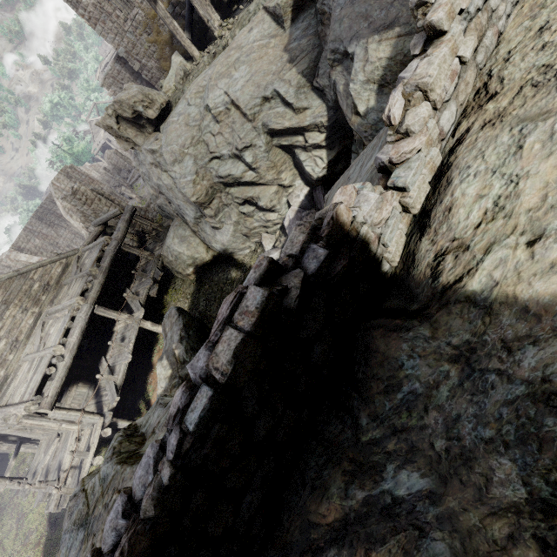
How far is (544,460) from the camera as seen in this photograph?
108 centimetres

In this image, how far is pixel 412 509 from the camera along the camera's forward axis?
1.27 m

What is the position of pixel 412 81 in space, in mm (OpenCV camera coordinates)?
(795, -1166, 1647)

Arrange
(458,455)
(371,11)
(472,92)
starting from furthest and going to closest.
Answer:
1. (371,11)
2. (472,92)
3. (458,455)

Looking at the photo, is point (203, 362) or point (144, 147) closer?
point (203, 362)

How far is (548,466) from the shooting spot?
1073mm

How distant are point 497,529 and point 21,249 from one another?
44.6m

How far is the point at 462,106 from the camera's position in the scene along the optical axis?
195cm

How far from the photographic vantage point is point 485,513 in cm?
112

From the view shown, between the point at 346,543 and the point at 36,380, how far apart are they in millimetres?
14022

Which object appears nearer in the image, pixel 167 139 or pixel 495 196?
pixel 495 196

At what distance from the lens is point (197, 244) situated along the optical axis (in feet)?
49.0

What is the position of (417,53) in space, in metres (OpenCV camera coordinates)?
(0.87, -1.41, 1.75)

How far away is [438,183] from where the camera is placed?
6.03 ft

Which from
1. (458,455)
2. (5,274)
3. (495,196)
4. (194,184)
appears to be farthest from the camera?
(5,274)

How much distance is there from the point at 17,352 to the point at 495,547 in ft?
56.0

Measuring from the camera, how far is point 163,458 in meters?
1.18

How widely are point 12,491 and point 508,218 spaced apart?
36.6m

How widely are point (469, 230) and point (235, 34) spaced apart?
12149 mm

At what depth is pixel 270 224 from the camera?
1136 centimetres

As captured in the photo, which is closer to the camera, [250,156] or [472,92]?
[472,92]

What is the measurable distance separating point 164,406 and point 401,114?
4.10m

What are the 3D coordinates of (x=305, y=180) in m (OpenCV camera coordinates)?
(0.96, -3.55, 10.09)
